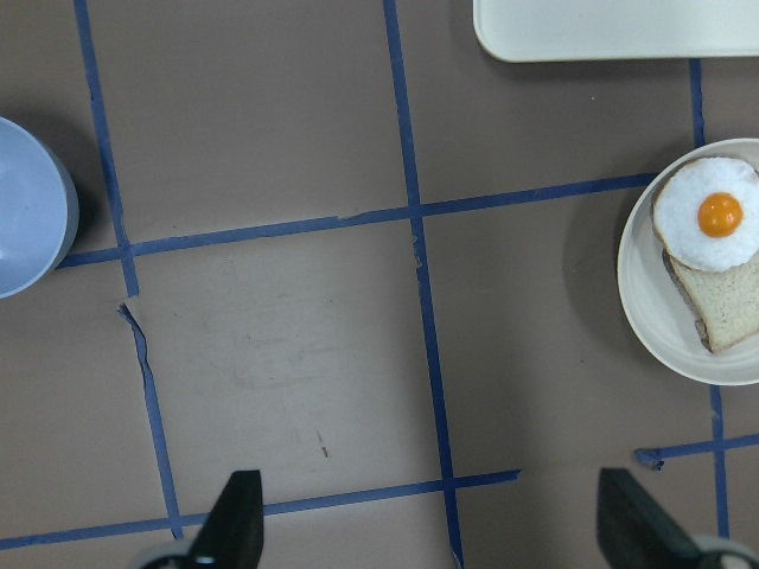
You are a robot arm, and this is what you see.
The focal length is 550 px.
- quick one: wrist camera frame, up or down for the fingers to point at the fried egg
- up
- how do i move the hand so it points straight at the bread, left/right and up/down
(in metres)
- right by 0.264 m; up by 0.014 m
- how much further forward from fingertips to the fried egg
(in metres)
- approx. 0.282 m
